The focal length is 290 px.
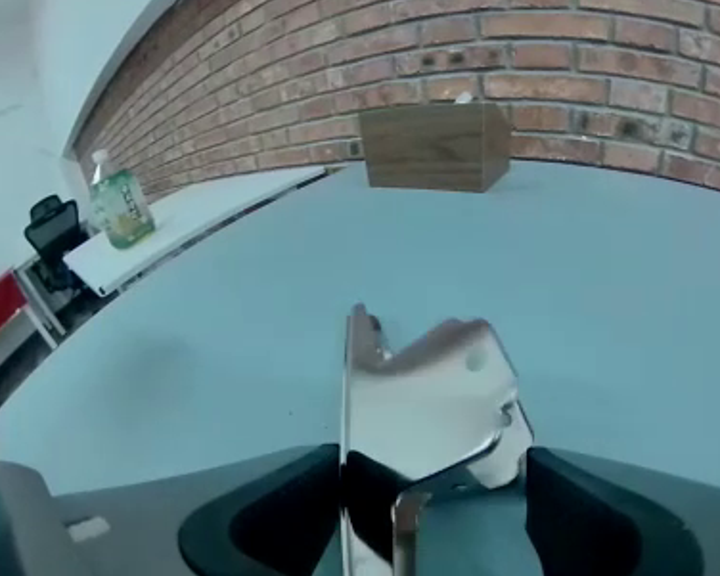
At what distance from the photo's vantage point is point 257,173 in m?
0.92

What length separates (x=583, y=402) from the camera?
0.09m

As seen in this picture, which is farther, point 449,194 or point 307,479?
point 449,194

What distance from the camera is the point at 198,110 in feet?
3.01

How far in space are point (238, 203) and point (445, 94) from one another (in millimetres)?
477

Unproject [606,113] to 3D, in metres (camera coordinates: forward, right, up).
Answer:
(0.345, 0.407, 0.322)

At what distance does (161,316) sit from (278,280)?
0.384 ft

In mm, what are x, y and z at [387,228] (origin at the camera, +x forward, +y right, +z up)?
(292, 27, 61)

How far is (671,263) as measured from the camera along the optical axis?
0.476 feet

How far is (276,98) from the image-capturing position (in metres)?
0.72

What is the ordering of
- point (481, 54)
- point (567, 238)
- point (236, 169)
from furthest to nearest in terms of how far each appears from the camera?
point (236, 169)
point (481, 54)
point (567, 238)

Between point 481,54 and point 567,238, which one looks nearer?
point 567,238

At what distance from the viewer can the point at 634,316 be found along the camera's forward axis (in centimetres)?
11.7

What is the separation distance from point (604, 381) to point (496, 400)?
0.07m

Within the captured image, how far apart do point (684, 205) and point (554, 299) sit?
33.7cm

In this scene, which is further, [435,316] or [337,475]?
[435,316]

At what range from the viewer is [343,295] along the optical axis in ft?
0.67

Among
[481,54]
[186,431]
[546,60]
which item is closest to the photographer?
[186,431]

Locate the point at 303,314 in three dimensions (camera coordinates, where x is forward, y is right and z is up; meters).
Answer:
(0.196, -0.038, -0.018)

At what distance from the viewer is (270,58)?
664 mm

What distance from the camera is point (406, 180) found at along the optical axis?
0.40m

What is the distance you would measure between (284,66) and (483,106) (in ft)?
2.03

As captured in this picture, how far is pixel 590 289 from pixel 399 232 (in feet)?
0.59
